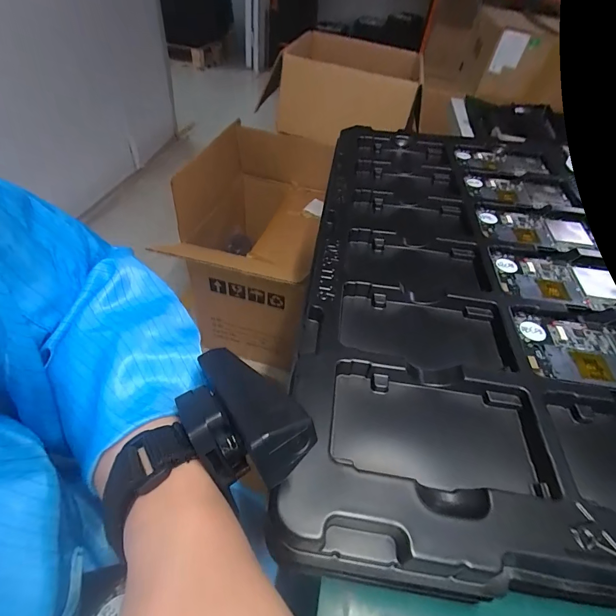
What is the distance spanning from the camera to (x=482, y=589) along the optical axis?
17.9 cm

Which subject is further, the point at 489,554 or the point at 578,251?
the point at 578,251

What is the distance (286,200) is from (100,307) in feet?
3.654

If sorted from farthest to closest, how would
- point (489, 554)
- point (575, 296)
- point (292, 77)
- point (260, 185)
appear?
1. point (260, 185)
2. point (292, 77)
3. point (575, 296)
4. point (489, 554)

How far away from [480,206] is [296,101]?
3.094 ft

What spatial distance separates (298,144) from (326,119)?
9.46 inches

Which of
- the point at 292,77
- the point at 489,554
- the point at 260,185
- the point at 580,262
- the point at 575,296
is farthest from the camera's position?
the point at 260,185

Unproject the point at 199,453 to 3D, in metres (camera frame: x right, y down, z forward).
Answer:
(-0.046, 0.061, 0.147)

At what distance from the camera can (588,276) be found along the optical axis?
0.341m

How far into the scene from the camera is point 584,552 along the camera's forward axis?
17.8cm

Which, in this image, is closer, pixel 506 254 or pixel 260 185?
pixel 506 254

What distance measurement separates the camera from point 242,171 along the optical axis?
3.731ft

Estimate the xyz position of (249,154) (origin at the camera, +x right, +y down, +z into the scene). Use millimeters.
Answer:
(-179, -469, 1066)

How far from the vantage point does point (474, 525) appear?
183 millimetres

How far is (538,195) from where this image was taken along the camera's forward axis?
0.446 meters

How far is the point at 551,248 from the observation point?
37.1cm

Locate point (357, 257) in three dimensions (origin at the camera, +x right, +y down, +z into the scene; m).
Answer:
(0.054, -0.056, 0.381)

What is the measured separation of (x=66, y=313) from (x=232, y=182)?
3.461ft

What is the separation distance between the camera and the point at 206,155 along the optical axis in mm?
1047

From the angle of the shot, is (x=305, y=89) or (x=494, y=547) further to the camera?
(x=305, y=89)

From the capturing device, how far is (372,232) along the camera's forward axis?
372 millimetres

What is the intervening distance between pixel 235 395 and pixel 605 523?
0.207m

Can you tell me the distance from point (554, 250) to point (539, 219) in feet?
0.203
